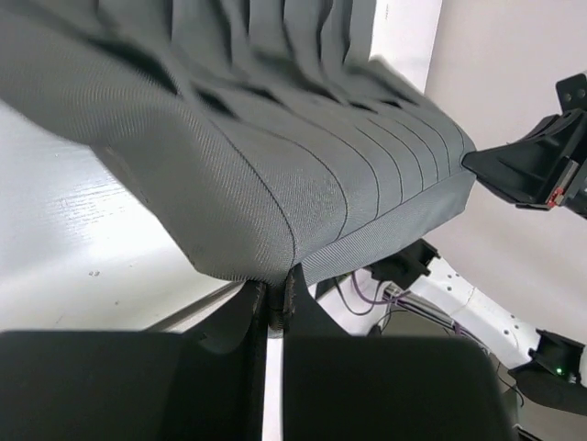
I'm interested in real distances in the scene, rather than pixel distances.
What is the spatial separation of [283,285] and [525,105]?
758mm

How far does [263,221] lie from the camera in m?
0.128

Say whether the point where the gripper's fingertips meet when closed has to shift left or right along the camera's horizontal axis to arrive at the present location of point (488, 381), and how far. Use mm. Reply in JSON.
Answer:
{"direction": "right", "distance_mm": 23}

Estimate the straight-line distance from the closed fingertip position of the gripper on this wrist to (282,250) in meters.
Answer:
0.021

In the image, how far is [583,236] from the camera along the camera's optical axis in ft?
2.243

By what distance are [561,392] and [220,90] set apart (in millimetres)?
585

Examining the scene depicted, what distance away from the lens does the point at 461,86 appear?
739 mm

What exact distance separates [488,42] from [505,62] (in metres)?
0.052

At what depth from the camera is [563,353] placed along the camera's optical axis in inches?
20.45

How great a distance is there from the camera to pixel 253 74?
0.301 m

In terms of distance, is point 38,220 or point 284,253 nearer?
point 284,253

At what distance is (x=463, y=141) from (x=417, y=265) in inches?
10.32

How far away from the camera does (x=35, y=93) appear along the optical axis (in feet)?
0.540

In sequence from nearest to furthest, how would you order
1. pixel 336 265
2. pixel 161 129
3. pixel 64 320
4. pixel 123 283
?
pixel 161 129 < pixel 336 265 < pixel 64 320 < pixel 123 283

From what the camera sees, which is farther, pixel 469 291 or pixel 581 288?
pixel 581 288

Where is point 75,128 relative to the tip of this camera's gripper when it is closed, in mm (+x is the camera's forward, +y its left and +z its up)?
(14, 93, 60)

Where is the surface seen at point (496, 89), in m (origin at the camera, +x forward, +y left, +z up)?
(0.704, -0.401, 0.265)

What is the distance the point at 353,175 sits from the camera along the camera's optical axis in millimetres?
181

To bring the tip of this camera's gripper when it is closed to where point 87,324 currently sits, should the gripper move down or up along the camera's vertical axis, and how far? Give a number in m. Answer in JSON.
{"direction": "down", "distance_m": 0.071}

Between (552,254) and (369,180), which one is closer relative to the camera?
(369,180)

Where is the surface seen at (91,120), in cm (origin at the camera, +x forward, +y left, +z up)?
(15.9, 9.0, 4.6)

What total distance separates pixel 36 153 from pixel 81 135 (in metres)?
0.108

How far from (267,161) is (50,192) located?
19.6cm

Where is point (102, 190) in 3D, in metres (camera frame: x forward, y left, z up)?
(0.283, 0.151, 0.026)

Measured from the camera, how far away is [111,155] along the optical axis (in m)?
0.162

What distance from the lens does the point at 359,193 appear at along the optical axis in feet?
0.594

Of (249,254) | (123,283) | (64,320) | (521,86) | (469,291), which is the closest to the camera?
(249,254)
